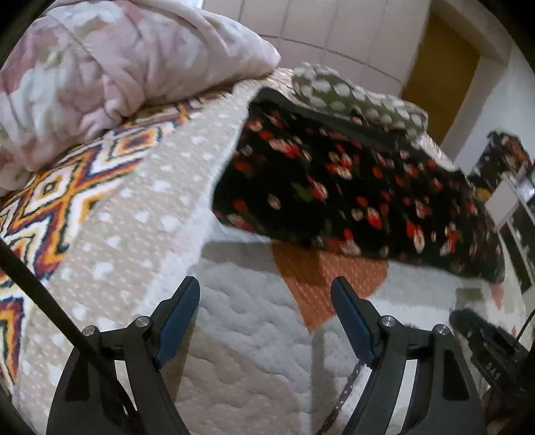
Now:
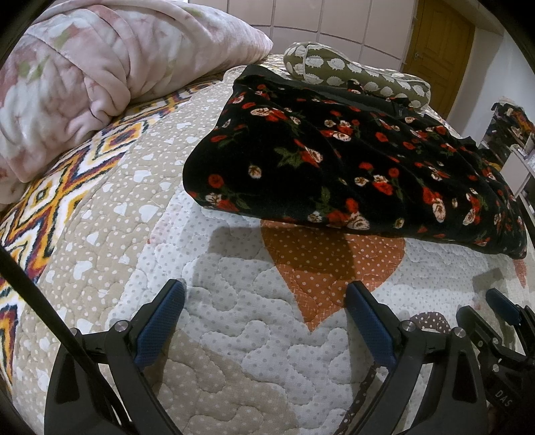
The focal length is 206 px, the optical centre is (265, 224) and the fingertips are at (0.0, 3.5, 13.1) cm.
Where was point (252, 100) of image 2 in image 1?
[269, 130]
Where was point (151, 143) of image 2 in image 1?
[168, 153]
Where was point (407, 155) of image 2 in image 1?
[398, 192]
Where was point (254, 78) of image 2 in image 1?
[269, 103]
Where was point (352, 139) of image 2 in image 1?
[353, 176]
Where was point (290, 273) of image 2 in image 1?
[294, 285]
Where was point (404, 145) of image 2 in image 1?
[396, 182]
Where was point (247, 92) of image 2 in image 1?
[263, 119]
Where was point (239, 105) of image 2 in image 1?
[258, 134]
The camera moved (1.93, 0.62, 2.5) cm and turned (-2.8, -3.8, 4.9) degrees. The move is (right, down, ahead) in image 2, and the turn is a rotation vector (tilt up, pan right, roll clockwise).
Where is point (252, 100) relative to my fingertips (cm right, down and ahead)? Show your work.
Same point in image 1: (269, 130)
Lens distortion: too large to triangulate
Depth: about 15.5 cm
Right of the camera: about -1.2 cm
Down from the camera: about -10.8 cm
Offset = (right, down, depth) - fingertips = (-1.2, -10.8, 15.5) - (0.0, 3.5, 13.1) = (-1.2, -14.3, 2.4) cm
Between the fingers? no
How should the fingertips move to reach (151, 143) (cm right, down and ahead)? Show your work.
Same point in image 1: (168, 153)
Lens distortion: too large to triangulate
Depth: about 19.2 cm
Right of the camera: about -12.8 cm
Down from the camera: about -9.1 cm
Offset = (right, down, depth) - fingertips = (-12.8, -9.1, 19.2) - (0.0, 3.5, 13.1) = (-12.8, -12.6, 6.1) cm
Between the fingers? no
